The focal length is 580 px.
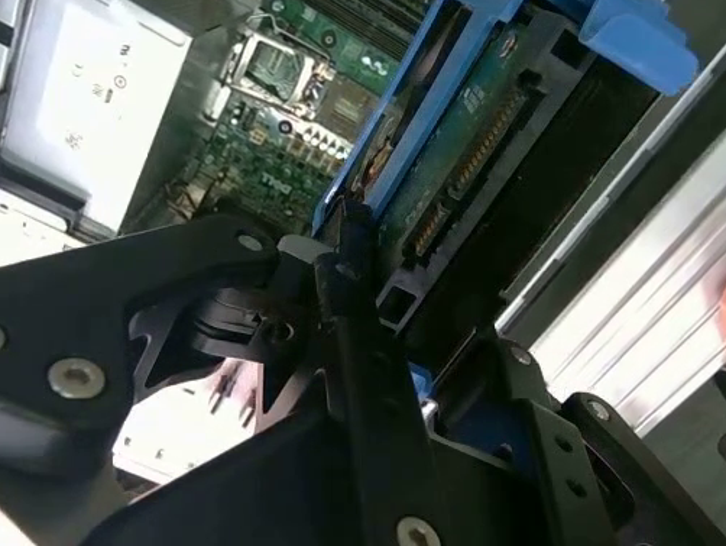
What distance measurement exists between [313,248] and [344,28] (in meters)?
0.337

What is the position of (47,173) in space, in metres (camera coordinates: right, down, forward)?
(-0.186, -0.059, 0.339)

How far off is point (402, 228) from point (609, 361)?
0.519 meters

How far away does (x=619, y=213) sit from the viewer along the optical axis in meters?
0.317

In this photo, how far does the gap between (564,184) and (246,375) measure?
528 mm

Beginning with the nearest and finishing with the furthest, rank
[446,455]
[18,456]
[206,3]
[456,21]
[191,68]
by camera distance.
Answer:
1. [18,456]
2. [446,455]
3. [456,21]
4. [191,68]
5. [206,3]

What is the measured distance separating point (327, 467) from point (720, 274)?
56.3 cm

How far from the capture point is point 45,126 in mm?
325

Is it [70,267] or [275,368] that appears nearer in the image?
[70,267]

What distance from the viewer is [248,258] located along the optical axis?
0.105m

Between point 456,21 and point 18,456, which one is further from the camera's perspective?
point 456,21

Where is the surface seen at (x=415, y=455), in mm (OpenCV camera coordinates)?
(7, 24, 74)

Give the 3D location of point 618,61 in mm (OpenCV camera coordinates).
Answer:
(44, -36, 98)

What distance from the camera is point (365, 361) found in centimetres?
8.7

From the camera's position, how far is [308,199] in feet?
1.607

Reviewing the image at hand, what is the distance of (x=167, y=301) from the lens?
0.301 feet

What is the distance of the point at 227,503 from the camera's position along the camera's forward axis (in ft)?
0.212

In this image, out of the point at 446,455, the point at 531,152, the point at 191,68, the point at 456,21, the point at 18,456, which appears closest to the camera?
the point at 18,456

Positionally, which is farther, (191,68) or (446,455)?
(191,68)

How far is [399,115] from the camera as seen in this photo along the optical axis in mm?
180

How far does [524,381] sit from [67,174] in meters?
0.315

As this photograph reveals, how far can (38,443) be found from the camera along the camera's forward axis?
62 millimetres

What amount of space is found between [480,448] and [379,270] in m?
0.045
